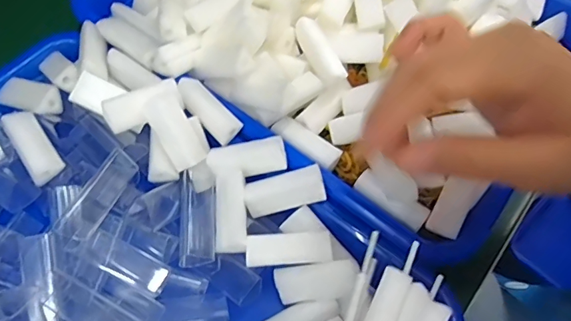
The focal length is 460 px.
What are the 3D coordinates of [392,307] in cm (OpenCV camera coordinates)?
(4.3, 5.8, 18.4)

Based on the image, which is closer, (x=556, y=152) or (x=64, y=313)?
(x=556, y=152)

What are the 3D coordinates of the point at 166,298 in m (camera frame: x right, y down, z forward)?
(-0.067, 0.077, 0.261)

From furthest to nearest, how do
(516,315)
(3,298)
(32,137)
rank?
(516,315) > (32,137) > (3,298)

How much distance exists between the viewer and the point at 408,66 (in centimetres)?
19.3

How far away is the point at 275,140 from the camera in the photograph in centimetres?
27.3

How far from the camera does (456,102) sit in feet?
0.613

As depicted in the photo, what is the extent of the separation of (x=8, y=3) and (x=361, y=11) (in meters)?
1.450

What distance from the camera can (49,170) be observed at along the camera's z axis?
273 millimetres

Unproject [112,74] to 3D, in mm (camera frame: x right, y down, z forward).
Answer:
(-114, -57, 308)

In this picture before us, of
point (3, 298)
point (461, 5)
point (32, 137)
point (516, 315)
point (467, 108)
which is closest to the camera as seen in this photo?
point (467, 108)

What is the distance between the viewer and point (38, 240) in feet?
0.826

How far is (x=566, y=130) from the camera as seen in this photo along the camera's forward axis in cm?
18.8

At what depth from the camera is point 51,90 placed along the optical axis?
29.5cm

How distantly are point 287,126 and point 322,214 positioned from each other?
0.062 m

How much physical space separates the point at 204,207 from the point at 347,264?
9.0 centimetres

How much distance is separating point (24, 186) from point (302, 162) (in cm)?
16.6

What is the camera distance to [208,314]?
25.3 cm

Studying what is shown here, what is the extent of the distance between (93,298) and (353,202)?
0.499 ft

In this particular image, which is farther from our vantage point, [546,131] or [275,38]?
[275,38]

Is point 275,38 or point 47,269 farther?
point 275,38

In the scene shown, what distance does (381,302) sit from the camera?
184mm

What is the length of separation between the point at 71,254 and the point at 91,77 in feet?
0.344
